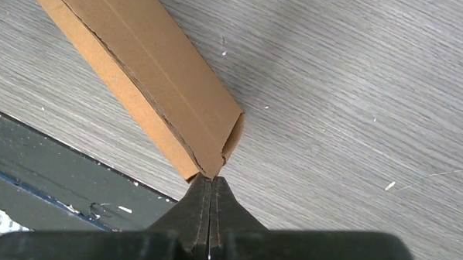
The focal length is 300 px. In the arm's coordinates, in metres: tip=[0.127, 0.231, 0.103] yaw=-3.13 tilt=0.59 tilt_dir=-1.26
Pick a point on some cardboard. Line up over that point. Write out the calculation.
Cardboard: at (105, 10)
Spot straight below the gripper: (235, 134)
Gap right in the image ≈ -0.054 m
Gap up in the image ≈ 0.080 m
Image right, in the arm's axes = (cos(yaw), sin(yaw)) = (cos(-3.13), sin(-3.13)) = (-1.000, -0.012)
Image up, in the arm's axes = (-sin(yaw), cos(yaw)) = (0.012, -1.000)
Move = gap right × image right + gap up × image up = -0.054 × (-1.000, -0.012) + 0.080 × (0.012, -1.000) = (0.055, -0.079) m
New position = tip + move = (0.127, 0.231) + (0.055, -0.079) = (0.182, 0.152) m
Distance to move = √(0.055² + (-0.079)²) = 0.096 m
Already lined up (within 0.02 m)? 0.096 ≥ 0.02, so no
